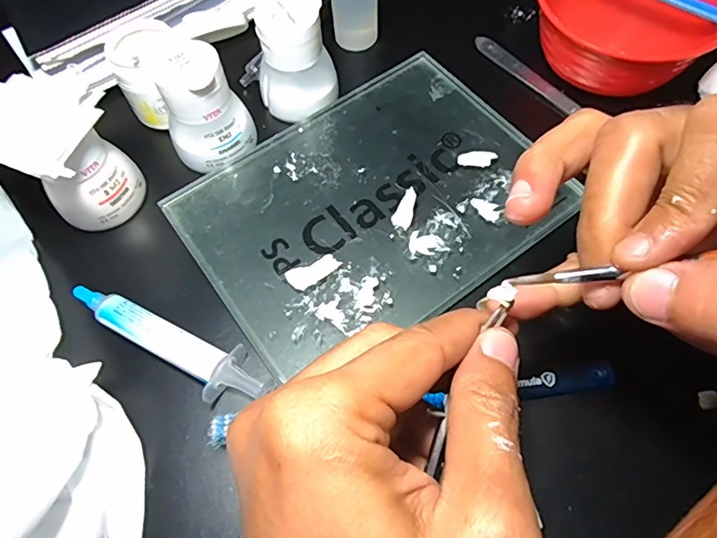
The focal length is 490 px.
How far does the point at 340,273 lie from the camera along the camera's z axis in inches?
10.23

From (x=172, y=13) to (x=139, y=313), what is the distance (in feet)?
0.67

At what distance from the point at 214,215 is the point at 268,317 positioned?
7.3 centimetres

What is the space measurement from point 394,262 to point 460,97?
0.13m

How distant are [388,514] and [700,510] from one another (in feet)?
0.58

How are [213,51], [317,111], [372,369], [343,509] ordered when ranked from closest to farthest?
[343,509] < [372,369] < [213,51] < [317,111]

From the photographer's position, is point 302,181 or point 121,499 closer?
point 121,499

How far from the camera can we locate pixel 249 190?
29.2cm

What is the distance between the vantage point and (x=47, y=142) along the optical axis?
23.2 centimetres

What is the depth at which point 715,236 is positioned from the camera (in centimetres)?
17.0

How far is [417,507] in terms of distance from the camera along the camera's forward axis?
0.402 feet

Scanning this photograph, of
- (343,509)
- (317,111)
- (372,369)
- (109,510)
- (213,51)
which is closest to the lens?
(343,509)

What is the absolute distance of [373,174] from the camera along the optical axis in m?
0.29

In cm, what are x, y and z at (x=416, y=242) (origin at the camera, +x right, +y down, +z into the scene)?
(3.1, -1.4, 26.6)

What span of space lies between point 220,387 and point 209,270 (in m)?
0.07

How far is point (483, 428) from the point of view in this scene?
13.4cm

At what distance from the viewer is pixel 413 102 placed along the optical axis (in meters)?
0.32

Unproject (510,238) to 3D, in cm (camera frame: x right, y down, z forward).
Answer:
(8.3, -1.7, 27.1)

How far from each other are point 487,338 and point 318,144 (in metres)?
0.18

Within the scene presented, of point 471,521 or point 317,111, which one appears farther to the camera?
point 317,111

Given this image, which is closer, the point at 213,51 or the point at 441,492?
the point at 441,492

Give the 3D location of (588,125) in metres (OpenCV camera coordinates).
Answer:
(0.077, -0.048, 0.165)

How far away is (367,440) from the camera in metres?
0.12
